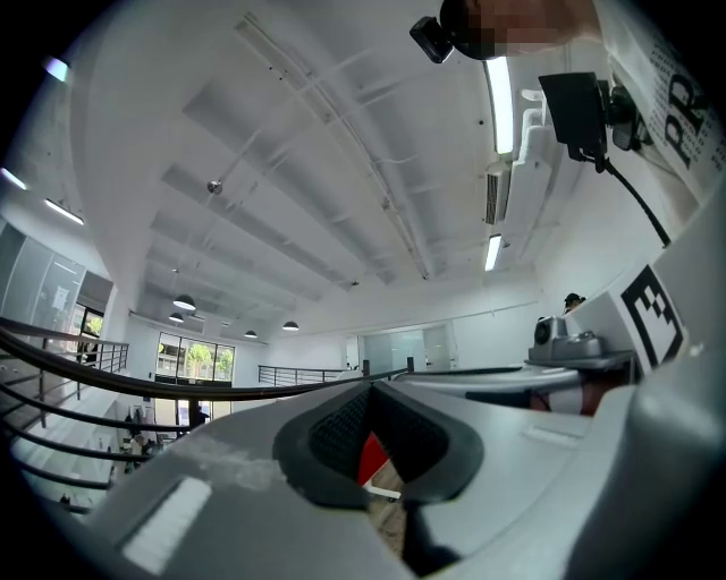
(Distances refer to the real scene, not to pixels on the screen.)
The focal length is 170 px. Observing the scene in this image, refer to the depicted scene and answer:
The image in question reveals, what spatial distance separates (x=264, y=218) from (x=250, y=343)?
635.4cm

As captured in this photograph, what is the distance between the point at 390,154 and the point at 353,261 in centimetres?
276.2

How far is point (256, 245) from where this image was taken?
3.44 metres

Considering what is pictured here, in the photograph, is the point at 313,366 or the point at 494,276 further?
the point at 313,366

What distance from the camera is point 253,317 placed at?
688.9 cm

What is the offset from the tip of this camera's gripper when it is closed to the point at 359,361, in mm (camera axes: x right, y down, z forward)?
(-400, 2601, 6330)

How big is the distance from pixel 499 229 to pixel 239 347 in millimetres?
9492

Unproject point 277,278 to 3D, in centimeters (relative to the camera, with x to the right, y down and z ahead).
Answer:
(-275.9, -49.1, 478.8)

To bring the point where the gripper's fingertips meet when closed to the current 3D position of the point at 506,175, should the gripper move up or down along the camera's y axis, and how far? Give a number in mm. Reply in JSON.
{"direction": "up", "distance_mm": 1298}

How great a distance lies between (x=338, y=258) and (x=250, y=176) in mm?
2614

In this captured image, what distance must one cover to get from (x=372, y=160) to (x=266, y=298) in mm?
5755

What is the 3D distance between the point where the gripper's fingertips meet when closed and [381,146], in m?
2.36

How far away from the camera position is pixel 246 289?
16.787 feet

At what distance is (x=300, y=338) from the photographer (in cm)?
636.0

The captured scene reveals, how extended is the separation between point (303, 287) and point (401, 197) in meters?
4.35

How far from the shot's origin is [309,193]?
7.847 feet

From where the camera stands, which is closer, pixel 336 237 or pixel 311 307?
pixel 336 237

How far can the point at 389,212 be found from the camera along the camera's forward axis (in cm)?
253.3

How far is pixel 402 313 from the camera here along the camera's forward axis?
4.73m

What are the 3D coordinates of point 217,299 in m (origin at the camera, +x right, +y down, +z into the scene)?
(-5.542, 0.192, 5.061)

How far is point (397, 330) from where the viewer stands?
6.26 metres

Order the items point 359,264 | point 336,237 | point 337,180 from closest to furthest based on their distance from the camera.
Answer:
point 337,180 < point 336,237 < point 359,264

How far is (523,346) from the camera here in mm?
3054

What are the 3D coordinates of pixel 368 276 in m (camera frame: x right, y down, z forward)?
(-0.028, -0.534, 5.222)

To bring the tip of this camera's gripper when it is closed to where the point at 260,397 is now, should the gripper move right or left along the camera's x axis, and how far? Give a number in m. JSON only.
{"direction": "left", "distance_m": 0.732}

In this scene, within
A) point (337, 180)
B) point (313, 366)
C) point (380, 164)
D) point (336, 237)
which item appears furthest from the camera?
point (313, 366)
